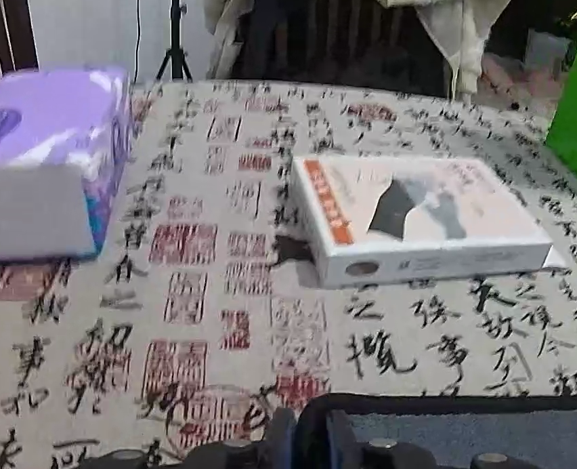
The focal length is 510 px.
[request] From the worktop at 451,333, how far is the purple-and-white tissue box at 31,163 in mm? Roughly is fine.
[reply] ~211 millimetres
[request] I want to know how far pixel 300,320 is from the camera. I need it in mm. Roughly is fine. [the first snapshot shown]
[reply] ~226 millimetres
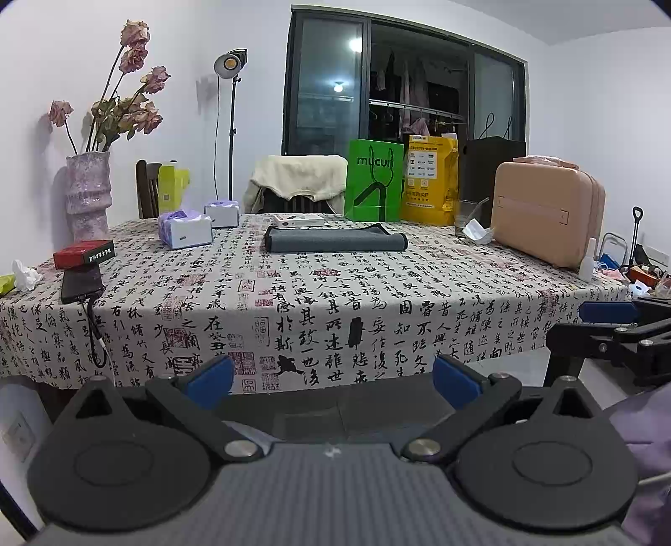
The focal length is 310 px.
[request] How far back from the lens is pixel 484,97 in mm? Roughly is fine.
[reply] ~2374 millimetres
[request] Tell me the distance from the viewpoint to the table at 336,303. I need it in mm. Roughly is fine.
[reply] ~389 millimetres
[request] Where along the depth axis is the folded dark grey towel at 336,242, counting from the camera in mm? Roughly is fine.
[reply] ~618 millimetres
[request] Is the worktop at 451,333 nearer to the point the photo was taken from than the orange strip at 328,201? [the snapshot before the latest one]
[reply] yep
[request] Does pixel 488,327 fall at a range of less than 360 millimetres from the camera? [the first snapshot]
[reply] yep
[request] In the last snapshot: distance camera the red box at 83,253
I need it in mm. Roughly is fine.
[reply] ~445 millimetres
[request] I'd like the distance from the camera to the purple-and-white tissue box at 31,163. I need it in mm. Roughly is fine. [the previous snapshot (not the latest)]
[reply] ~211 millimetres
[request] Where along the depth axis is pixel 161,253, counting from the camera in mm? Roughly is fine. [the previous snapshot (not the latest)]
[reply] ~259 millimetres
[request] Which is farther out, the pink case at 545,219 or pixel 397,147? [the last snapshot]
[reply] pixel 397,147
